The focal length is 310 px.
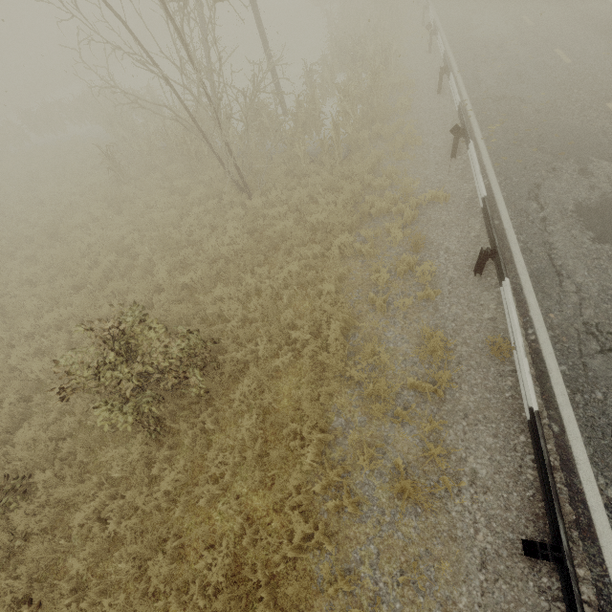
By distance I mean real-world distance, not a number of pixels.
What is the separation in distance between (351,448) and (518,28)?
2020cm

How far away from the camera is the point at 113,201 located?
43.1 feet

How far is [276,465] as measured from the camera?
561 centimetres

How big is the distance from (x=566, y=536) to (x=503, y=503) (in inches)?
31.4

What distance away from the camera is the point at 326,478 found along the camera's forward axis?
4.95m

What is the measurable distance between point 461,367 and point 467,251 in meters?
3.14

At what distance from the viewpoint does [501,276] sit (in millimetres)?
6004

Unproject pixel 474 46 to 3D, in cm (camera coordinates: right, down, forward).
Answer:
(790, -1216, 1433)

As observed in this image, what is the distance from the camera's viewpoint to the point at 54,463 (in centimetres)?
621

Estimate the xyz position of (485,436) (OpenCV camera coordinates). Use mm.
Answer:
(2943, 2143, 5023)

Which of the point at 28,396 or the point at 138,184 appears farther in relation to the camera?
the point at 138,184

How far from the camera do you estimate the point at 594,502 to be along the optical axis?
4.16 metres

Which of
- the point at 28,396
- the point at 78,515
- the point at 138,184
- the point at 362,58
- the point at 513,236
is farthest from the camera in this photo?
the point at 362,58

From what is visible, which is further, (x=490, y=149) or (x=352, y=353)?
(x=490, y=149)

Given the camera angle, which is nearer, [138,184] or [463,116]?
[463,116]

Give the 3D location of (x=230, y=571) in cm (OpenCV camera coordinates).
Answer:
(-112, 397, 457)

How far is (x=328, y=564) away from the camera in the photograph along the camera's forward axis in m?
4.50

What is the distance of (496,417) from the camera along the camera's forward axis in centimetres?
515

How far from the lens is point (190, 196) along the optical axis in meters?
11.2

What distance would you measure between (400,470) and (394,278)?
4.16m

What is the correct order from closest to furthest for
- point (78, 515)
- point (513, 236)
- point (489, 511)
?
point (489, 511) → point (78, 515) → point (513, 236)
